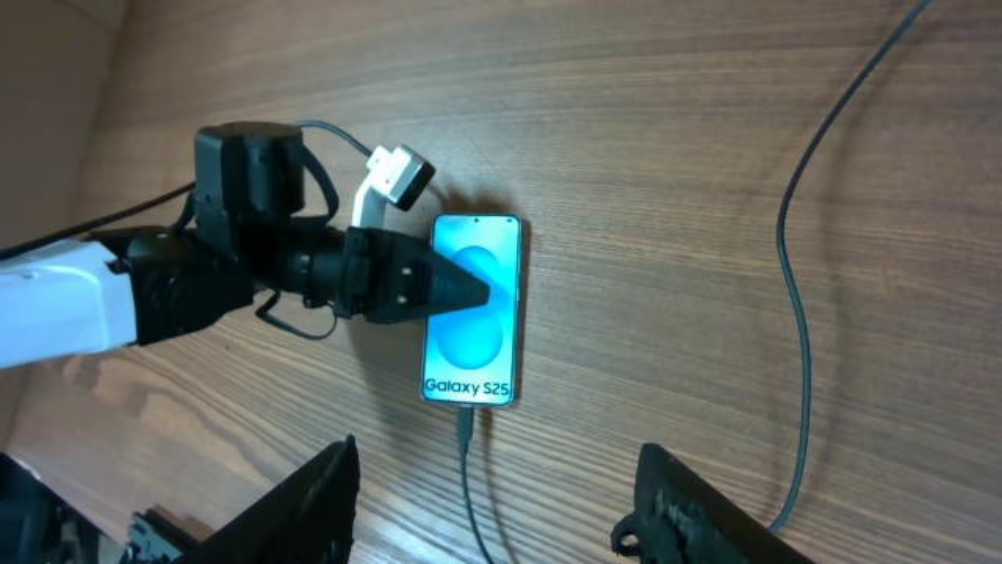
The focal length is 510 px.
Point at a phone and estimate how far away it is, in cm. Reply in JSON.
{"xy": [472, 336], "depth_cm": 38.6}
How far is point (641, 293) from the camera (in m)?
0.350
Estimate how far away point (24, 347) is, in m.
0.276
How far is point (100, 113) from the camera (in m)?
0.792
